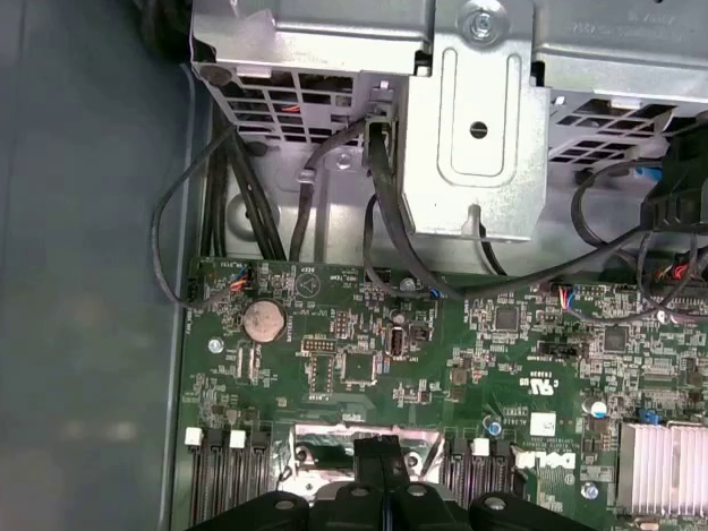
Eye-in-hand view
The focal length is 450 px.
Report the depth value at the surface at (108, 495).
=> 16.0 cm
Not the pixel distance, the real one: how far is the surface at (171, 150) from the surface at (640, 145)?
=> 21.1 cm
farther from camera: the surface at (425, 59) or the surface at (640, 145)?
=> the surface at (640, 145)
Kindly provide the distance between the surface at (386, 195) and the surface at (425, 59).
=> 4.8 cm
